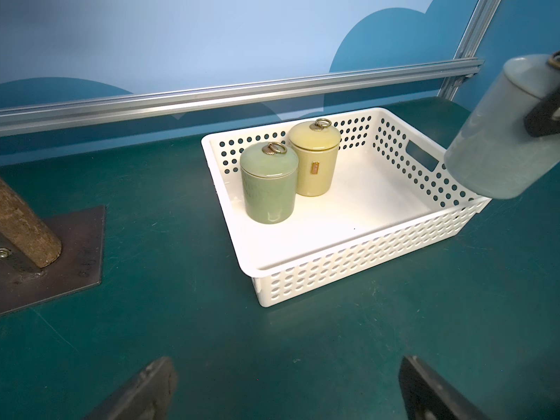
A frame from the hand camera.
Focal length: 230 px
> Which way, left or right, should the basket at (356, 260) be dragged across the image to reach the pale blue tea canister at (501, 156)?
Right.
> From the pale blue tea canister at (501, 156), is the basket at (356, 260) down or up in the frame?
Down.
